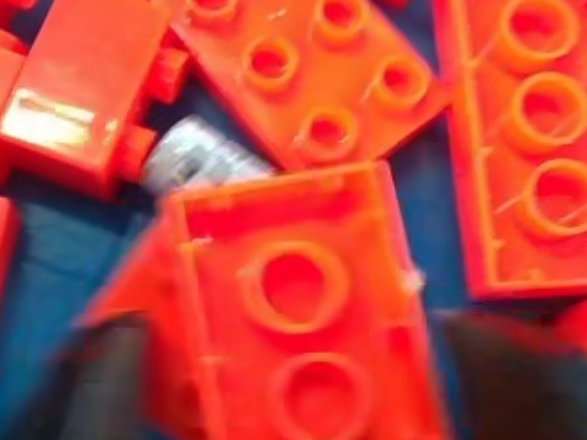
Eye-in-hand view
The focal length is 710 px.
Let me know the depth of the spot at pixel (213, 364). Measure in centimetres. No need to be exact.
Approximately 9 centimetres
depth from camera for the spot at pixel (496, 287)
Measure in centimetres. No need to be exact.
Approximately 11 centimetres
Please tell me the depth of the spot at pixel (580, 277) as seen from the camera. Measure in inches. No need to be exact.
Approximately 4 inches
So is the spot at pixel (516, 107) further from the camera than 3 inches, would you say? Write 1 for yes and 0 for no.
1
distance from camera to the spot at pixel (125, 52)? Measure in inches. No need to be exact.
Approximately 4 inches
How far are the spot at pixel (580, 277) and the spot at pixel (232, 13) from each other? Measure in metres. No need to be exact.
Approximately 0.07 metres
